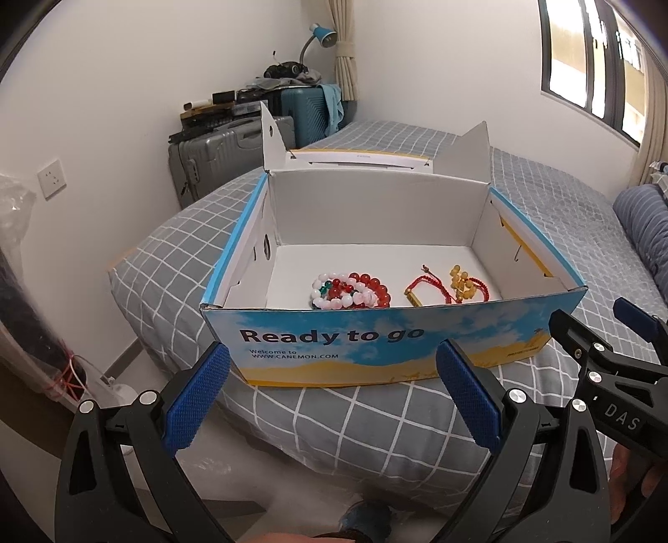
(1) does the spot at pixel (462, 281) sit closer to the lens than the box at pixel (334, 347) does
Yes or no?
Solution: No
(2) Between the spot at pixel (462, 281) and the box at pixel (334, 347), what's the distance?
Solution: They're about 233 millimetres apart.
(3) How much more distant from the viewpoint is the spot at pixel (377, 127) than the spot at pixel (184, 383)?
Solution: Approximately 1011 millimetres.
